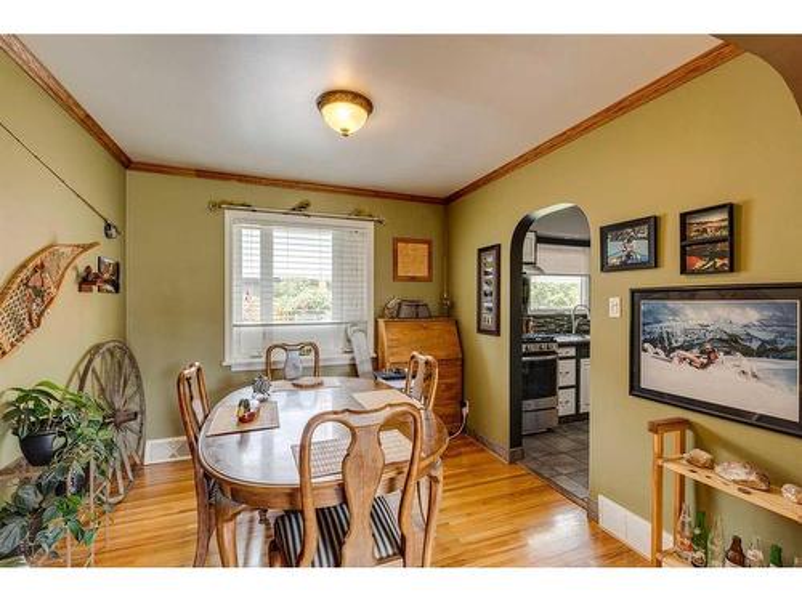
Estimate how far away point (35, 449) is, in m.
1.524
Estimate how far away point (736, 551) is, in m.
1.517
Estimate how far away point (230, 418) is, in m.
1.844
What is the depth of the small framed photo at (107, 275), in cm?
262.7
